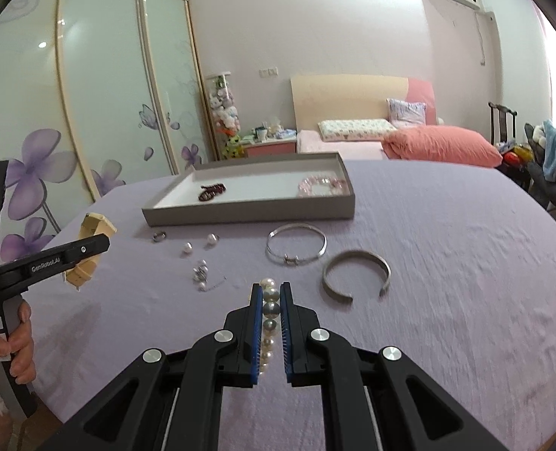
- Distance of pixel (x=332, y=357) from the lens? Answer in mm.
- I'd say 61 mm.
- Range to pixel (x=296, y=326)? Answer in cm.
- It's about 8.0 cm away.
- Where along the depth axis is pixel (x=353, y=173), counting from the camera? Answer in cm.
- Looks like 43.0 cm.
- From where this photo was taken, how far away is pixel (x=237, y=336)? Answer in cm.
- 7.5 cm or so.
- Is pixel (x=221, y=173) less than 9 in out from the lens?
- No.
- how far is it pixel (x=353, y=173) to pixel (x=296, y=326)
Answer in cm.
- approx 40.1 cm
